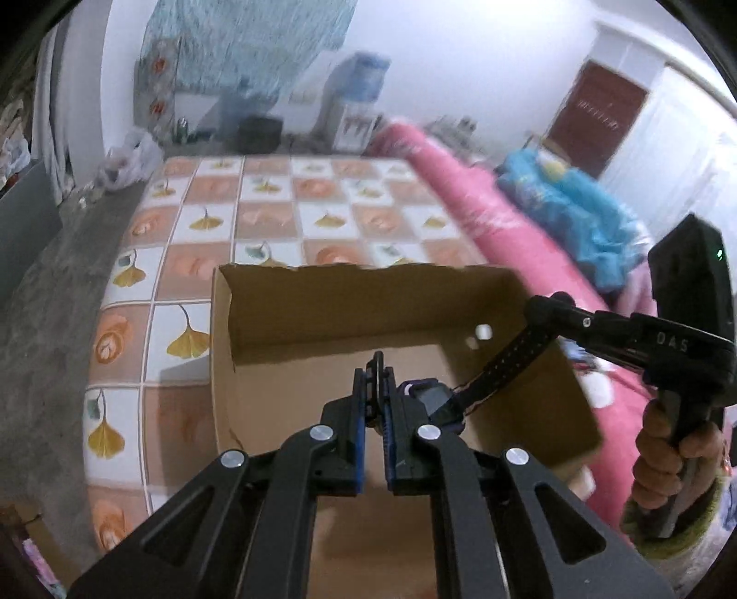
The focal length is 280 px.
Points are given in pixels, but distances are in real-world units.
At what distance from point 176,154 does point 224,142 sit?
346 millimetres

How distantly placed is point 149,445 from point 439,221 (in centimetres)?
54.2

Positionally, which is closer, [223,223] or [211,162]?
[223,223]

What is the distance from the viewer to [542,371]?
0.255 m

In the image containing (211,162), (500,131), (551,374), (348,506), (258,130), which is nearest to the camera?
(348,506)

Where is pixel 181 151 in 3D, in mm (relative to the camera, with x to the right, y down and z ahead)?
(-1213, -1025, 1315)

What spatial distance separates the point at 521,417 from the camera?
274mm

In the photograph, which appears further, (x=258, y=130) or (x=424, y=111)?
(x=424, y=111)

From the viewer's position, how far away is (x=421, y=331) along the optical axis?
33.7cm

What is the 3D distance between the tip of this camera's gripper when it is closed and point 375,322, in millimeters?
168

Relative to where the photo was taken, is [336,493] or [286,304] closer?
[336,493]

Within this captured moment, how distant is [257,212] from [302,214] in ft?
0.238

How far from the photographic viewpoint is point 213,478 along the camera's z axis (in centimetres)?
5.7

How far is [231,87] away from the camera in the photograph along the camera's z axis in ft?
4.105

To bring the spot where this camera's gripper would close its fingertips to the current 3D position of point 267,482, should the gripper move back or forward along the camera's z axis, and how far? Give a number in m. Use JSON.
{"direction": "back", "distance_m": 0.063}

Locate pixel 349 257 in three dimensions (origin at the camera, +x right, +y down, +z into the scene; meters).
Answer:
(-0.027, -0.072, 0.384)

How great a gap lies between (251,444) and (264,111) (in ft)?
6.677

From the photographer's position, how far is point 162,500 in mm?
147

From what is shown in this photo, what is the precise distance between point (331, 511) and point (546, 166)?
101.1 cm

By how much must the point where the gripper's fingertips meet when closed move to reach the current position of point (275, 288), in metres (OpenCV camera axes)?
(-0.075, -0.052, 0.088)

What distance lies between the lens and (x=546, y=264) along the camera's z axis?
51.6cm

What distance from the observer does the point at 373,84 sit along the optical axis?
1430 mm

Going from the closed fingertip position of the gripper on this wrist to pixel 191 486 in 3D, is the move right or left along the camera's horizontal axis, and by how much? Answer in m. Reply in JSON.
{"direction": "left", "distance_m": 0.046}

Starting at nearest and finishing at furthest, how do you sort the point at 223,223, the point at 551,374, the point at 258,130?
the point at 551,374
the point at 223,223
the point at 258,130

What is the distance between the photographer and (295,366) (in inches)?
10.43

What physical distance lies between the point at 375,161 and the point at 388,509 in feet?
2.181

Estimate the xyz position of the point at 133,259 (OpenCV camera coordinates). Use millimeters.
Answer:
(-309, -66, 271)
